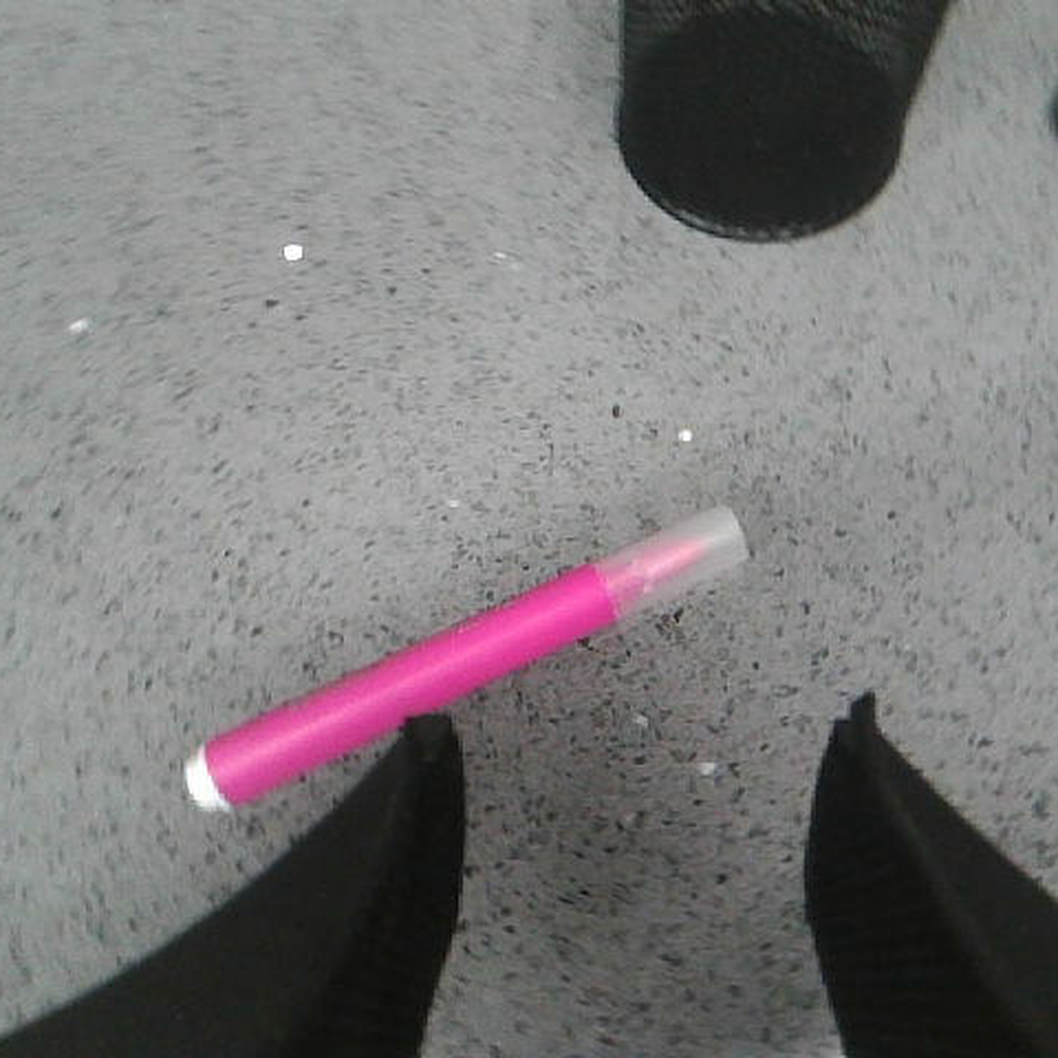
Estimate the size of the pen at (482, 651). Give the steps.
Physical size ~ 13.4 cm
Edge pixels: (188, 789), (739, 531)
Size in the image = sqrt((739 - 188)**2 + (789 - 531)**2) = 608 px
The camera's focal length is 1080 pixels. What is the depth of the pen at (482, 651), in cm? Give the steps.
Depth = focal length * physical size / size in the image = 1080 * 13.4 / 608 = 23.8 cm
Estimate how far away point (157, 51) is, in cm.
32.4
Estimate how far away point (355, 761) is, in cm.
24.8
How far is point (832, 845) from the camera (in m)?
0.105
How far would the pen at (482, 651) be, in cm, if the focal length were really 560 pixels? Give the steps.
Depth = focal length * physical size / size in the image = 560 * 13.4 / 608 = 12.3 cm
